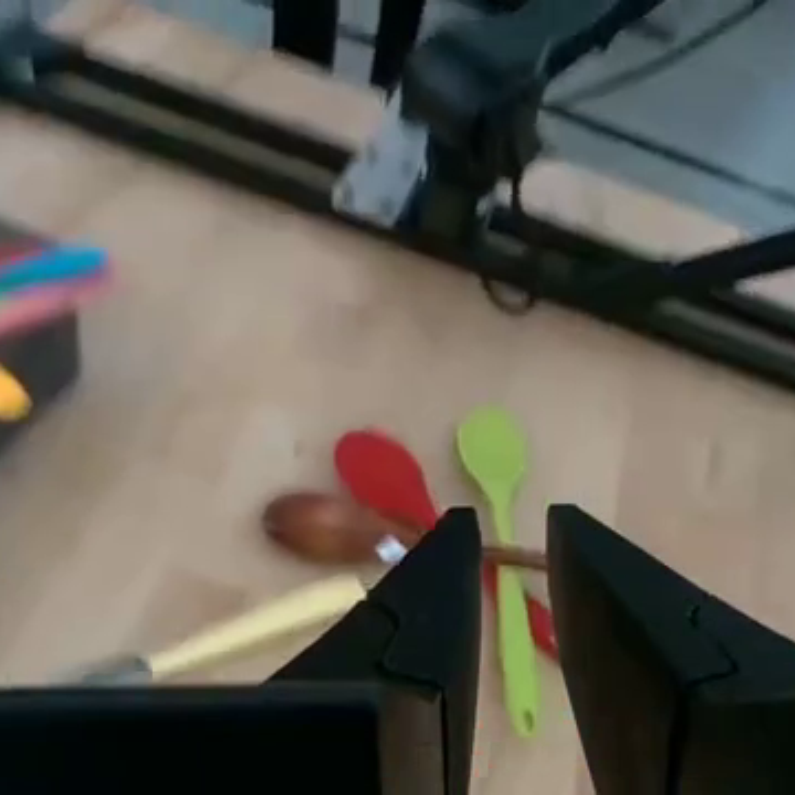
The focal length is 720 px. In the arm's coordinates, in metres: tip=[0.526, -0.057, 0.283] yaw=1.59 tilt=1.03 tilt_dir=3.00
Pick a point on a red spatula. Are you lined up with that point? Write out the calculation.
Red spatula: at (378, 467)
Spot straight below the gripper: below the picture
Error right in the picture ~ 0.017 m
Error up in the picture ~ 0.176 m
Picture right, in the arm's axes = (cos(yaw), sin(yaw)) = (cos(1.59), sin(1.59)) = (-0.019, 1.000)
Picture up, in the arm's axes = (-sin(yaw), cos(yaw)) = (-1.000, -0.019)
Move = error right * picture right + error up * picture up = 0.017 * (-0.019, 1.000) + 0.176 * (-1.000, -0.019) = (-0.176, 0.014) m
Target = tip + move = (0.526, -0.057) + (-0.176, 0.014) = (0.350, -0.043) m
Length of the move = sqrt((-0.176)**2 + 0.014**2) = 0.177 m
Lined up (within 0.02 m)? 0.177 >= 0.02, so no
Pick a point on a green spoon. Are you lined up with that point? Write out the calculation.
Green spoon: at (491, 444)
Spot straight below the gripper: below the picture
Error right in the picture ~ 0.087 m
Error up in the picture ~ 0.202 m
Picture right, in the arm's axes = (cos(yaw), sin(yaw)) = (cos(1.59), sin(1.59)) = (-0.019, 1.000)
Picture up, in the arm's axes = (-sin(yaw), cos(yaw)) = (-1.000, -0.019)
Move = error right * picture right + error up * picture up = 0.087 * (-0.019, 1.000) + 0.202 * (-1.000, -0.019) = (-0.204, 0.083) m
Target = tip + move = (0.526, -0.057) + (-0.204, 0.083) = (0.322, 0.026) m
Length of the move = sqrt((-0.204)**2 + 0.083**2) = 0.220 m
Lined up (within 0.02 m)? 0.220 >= 0.02, so no
